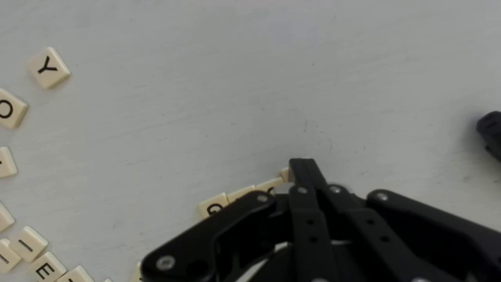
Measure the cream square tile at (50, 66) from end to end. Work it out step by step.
Real size ~ 2.0 cm
Edges: (35, 77), (61, 59)
Size in pixels = sqrt((61 - 35)**2 + (77 - 59)**2) = 32 px
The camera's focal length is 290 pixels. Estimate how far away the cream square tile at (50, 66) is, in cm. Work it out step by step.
Distance from the camera = focal length * real size / size in pixels = 290 * 2.0 / 32 = 18.1 cm
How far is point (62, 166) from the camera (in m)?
0.187
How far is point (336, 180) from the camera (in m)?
0.183
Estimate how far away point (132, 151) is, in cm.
18.4
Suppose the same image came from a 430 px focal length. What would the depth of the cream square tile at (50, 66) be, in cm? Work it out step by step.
Distance from the camera = focal length * real size / size in pixels = 430 * 2.0 / 32 = 26.9 cm
